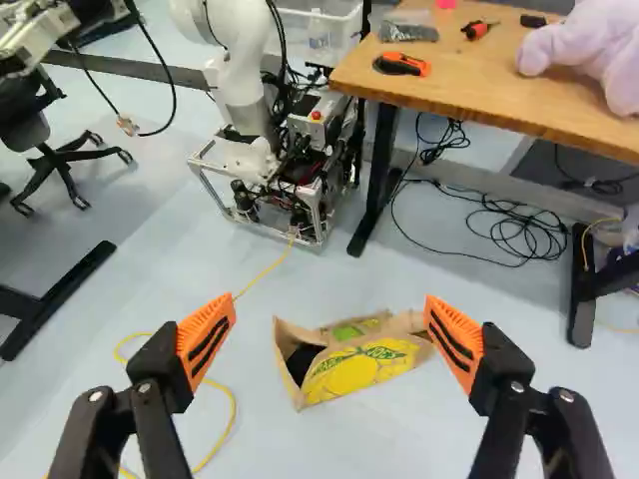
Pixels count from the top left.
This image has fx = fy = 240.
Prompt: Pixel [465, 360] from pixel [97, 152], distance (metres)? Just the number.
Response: 1.992

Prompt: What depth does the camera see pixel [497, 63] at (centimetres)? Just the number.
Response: 48.5

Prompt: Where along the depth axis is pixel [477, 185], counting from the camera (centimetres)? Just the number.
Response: 117.5

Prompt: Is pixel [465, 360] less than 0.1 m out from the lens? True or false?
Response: False.

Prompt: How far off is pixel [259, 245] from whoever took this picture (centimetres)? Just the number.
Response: 110.9

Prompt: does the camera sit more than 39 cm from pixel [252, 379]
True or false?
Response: True.

